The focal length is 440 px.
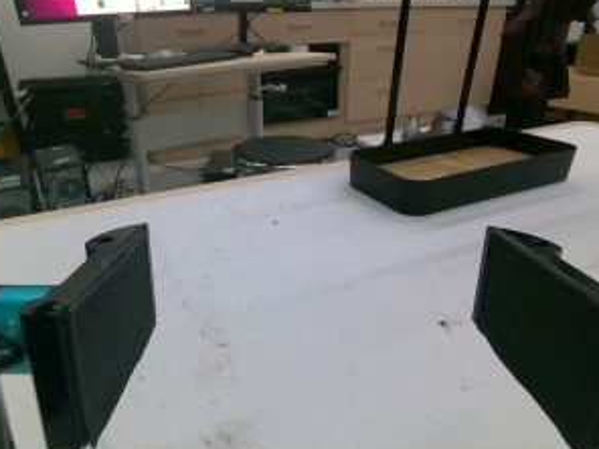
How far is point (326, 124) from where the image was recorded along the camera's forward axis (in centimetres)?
298.5

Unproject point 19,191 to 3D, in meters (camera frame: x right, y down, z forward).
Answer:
(-0.811, -0.097, 1.217)

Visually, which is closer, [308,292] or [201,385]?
[201,385]

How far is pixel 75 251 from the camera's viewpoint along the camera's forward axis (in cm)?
31.3

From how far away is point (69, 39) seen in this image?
262.3cm

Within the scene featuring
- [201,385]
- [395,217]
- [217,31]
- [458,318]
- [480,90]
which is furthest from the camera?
[480,90]

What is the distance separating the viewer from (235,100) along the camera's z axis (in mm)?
2531

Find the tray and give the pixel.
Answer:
(464,170)

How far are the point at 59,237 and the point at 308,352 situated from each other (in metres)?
0.229

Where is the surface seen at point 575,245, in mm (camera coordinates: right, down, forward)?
(195, 15, 323)

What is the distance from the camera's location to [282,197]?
1.328 feet

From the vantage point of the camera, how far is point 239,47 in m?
1.770

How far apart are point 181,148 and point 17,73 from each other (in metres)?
1.125

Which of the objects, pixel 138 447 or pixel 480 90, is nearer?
pixel 138 447

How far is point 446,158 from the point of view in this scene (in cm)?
46.3

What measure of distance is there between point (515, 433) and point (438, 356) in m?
0.047

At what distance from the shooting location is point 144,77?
4.195ft

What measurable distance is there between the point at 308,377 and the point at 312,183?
262mm
